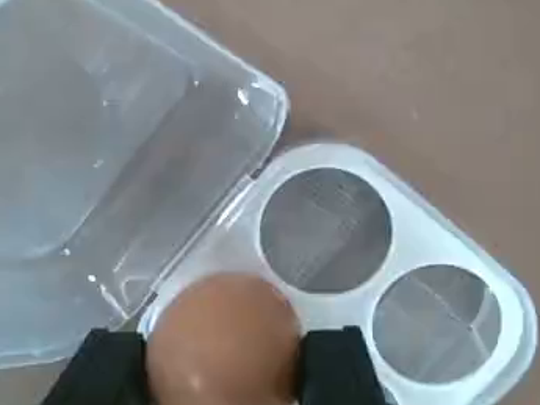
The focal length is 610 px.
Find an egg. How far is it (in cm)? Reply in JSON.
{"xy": [226, 336], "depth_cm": 13.1}
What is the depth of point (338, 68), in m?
0.207
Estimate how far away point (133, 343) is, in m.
0.131
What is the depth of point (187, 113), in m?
0.176
